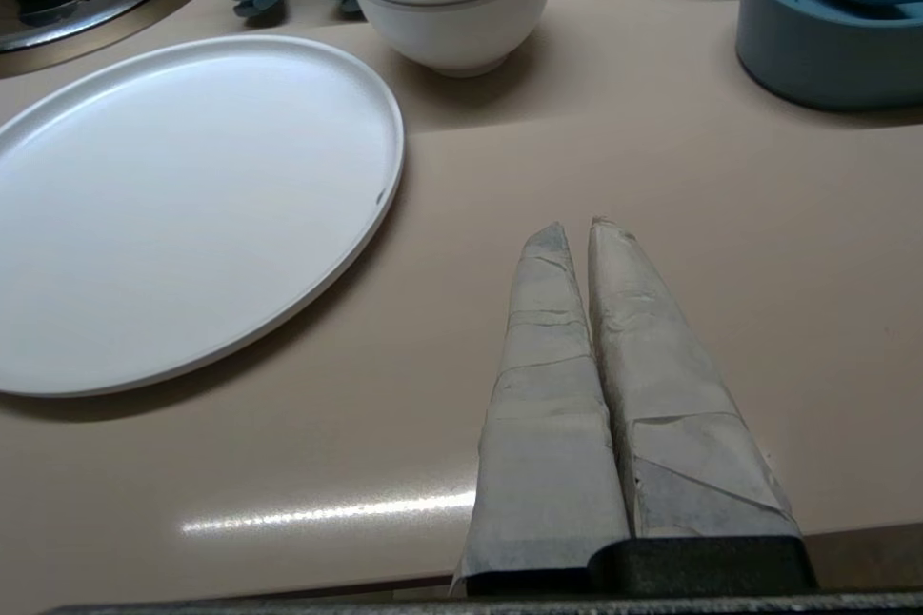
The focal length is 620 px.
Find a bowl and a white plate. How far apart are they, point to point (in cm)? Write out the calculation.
Bowl: pixel (459, 37), depth ≈ 32.4 cm
White plate: pixel (167, 204), depth ≈ 32.2 cm
Gap across the image ≈ 17.7 cm
Depth gap = 32.4 − 32.2 = 0.2 cm
Total distance = √(gap across the image² + depth gap²) = √(17.7² + 0.2²) = 17.7 cm
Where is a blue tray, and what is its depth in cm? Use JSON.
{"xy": [844, 56], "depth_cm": 30.4}
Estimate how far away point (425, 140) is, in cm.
34.4
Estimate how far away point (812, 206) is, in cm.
29.6
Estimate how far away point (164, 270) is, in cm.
29.5
